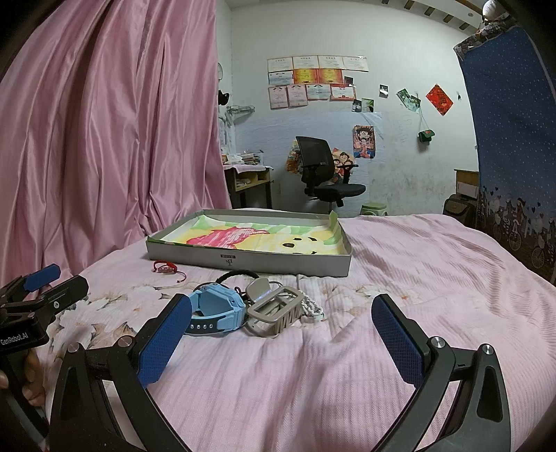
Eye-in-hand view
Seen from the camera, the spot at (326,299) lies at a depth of 24.2cm.
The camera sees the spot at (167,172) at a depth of 97.8cm.
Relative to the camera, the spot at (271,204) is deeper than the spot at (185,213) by 134.7cm.
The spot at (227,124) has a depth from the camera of 197.0cm.
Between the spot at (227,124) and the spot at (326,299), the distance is 219.9cm.
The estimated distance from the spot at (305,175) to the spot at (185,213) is 119.1cm.
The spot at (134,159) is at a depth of 62.7cm.
